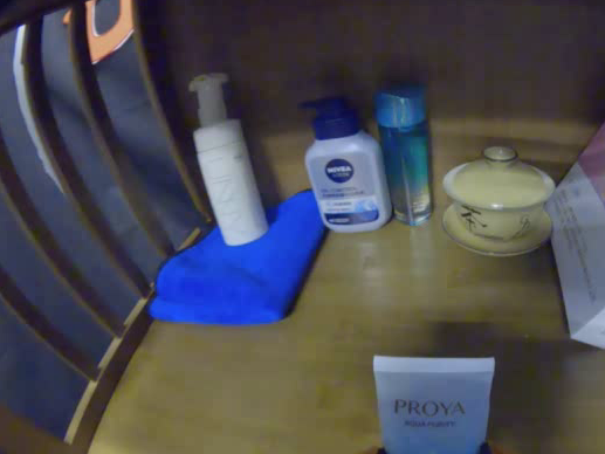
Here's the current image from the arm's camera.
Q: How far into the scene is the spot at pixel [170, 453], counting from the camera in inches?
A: approx. 7.1 inches
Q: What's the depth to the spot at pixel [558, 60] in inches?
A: approx. 8.1 inches
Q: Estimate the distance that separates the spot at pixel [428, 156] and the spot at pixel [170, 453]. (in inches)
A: approx. 12.1 inches
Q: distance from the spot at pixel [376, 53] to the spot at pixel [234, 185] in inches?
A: approx. 6.6 inches
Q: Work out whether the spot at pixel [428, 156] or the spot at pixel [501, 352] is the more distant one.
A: the spot at pixel [428, 156]
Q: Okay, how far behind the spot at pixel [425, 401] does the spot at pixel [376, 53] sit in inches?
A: approx. 6.0 inches
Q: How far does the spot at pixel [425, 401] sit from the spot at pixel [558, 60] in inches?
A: approx. 10.8 inches
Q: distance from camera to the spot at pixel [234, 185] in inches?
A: approx. 12.8 inches
